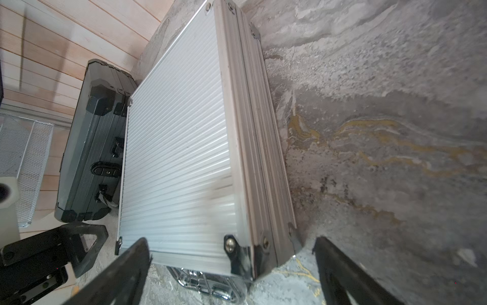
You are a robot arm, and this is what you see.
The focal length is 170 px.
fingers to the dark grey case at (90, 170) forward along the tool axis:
9.4in
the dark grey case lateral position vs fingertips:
12.0in to the left
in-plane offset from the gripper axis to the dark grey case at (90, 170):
12.0in to the left / 4.2in down
